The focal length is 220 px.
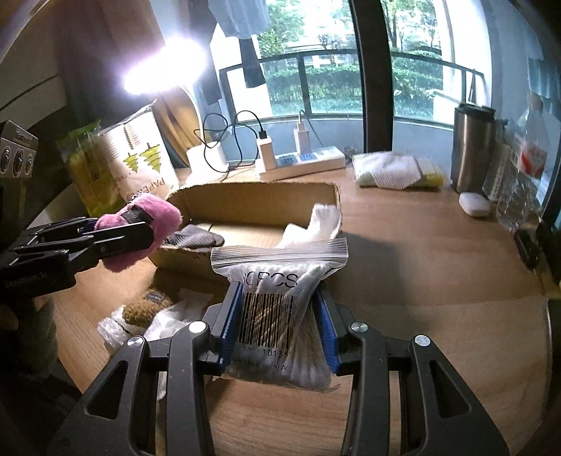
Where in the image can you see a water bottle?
(522, 182)

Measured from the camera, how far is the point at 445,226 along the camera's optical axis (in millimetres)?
250

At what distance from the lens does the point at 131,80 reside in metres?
0.255

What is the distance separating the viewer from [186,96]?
416 mm

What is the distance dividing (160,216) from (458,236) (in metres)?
0.358

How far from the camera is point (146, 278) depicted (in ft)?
0.923

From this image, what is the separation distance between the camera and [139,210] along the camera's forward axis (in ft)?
0.452

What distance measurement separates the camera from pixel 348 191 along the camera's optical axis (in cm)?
36.0

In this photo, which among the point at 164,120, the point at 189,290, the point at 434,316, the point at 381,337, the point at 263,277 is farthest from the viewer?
the point at 164,120

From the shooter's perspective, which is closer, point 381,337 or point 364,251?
point 381,337

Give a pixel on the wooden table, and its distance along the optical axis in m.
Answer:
(421, 281), 0.201 m

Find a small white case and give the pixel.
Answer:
(473, 205)

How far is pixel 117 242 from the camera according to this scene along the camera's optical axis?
0.358 feet

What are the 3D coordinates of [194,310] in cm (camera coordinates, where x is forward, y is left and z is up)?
(22.2, 9.4, -9.3)

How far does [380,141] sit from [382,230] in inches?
12.16

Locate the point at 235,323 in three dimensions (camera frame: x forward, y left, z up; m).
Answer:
(0.094, 0.019, -0.044)

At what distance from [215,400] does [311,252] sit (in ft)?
0.543

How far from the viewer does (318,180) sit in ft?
1.340

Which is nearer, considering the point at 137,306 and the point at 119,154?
the point at 137,306

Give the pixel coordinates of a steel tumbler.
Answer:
(473, 147)

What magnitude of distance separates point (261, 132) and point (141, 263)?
32.9cm
